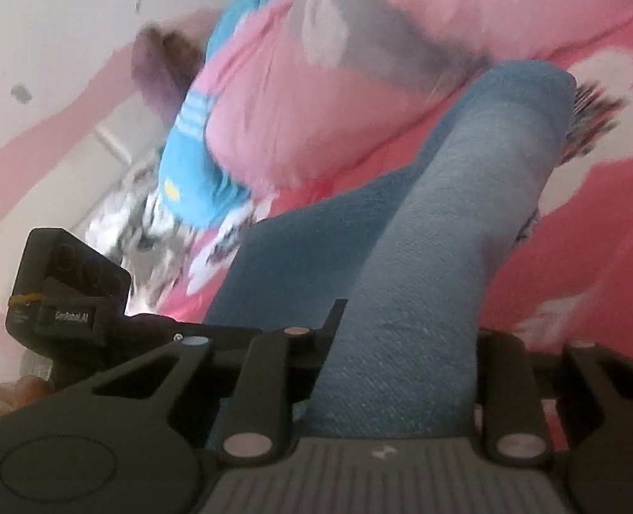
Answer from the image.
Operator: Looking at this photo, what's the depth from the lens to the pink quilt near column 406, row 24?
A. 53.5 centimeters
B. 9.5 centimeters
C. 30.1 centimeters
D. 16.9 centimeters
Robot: A
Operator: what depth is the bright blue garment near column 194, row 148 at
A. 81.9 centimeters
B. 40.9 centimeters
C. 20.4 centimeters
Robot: A
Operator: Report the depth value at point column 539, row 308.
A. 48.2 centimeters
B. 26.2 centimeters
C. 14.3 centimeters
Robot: B
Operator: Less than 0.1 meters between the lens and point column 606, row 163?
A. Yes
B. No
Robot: B
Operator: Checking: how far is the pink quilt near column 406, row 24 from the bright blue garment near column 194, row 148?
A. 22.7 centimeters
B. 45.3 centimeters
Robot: B
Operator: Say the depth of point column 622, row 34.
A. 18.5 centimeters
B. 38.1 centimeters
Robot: B
